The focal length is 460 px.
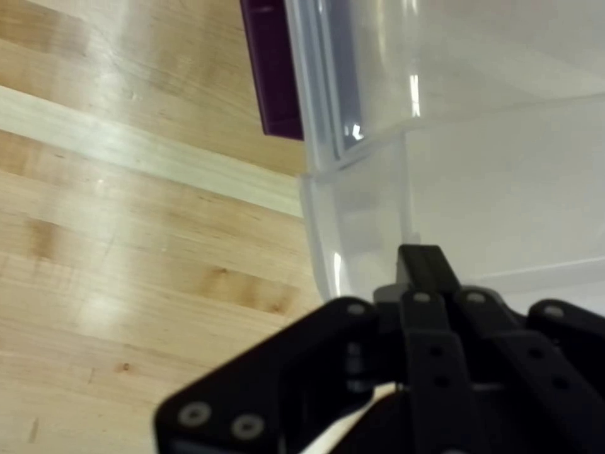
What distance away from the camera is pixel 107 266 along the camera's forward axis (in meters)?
0.337

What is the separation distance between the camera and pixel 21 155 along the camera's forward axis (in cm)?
31.0

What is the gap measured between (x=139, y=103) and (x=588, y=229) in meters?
0.335

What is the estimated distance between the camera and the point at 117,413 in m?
0.372

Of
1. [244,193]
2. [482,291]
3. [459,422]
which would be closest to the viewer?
[459,422]

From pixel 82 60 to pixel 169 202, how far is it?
9.9cm

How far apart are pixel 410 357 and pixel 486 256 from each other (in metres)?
0.278

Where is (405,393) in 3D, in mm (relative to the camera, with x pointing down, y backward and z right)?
(32, -88, 20)

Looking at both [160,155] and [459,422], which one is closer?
[459,422]

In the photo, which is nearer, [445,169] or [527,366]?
[527,366]

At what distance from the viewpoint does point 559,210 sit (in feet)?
1.101

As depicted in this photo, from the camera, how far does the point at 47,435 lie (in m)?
0.375

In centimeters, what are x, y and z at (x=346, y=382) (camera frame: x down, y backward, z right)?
(4.1, -12.2, 1.2)

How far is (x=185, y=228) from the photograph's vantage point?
1.081 ft

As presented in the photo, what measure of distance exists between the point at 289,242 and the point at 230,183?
5.8 centimetres

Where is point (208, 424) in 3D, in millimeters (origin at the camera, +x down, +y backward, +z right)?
(35, -83, -16)

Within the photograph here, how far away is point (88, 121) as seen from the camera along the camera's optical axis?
0.305 m

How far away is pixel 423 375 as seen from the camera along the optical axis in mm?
87

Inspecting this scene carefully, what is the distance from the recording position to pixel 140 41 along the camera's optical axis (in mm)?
290

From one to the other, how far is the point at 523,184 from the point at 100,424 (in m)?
0.371

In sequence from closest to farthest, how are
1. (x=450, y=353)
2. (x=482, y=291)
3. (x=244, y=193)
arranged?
(x=450, y=353), (x=482, y=291), (x=244, y=193)

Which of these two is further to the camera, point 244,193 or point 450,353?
point 244,193

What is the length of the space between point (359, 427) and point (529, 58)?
0.990ft
